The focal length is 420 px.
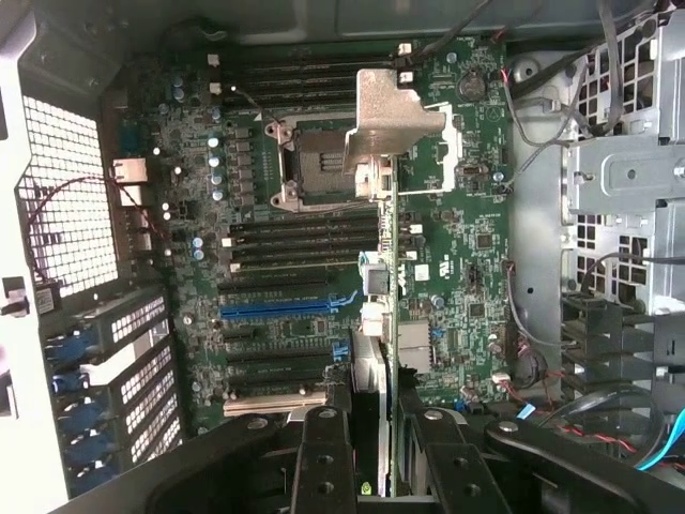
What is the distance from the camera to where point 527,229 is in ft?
1.20

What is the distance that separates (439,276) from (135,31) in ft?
0.95

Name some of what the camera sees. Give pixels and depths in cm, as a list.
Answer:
- motherboard (267,214): 34.1 cm
- empty CPU socket (321,155): 33.5 cm
- gpu (399,112): 11.4 cm

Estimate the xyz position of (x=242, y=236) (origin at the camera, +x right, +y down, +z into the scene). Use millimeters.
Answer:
(-79, -21, 337)

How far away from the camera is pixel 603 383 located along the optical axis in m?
0.29

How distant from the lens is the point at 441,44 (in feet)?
0.92

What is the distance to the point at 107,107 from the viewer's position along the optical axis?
30.3cm

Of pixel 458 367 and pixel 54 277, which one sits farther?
pixel 458 367

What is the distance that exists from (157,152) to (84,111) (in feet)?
0.18

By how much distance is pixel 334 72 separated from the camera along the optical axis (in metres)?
0.33

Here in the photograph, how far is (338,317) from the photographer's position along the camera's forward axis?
355 mm

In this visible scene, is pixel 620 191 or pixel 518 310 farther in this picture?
pixel 518 310

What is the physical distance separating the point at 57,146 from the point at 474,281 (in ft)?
1.02

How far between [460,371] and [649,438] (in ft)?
0.45

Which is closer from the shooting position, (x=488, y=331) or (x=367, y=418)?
(x=367, y=418)

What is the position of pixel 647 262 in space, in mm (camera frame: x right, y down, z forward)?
(206, 0, 281)

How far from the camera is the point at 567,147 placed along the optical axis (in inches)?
11.09

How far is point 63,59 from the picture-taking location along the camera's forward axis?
22.8 centimetres
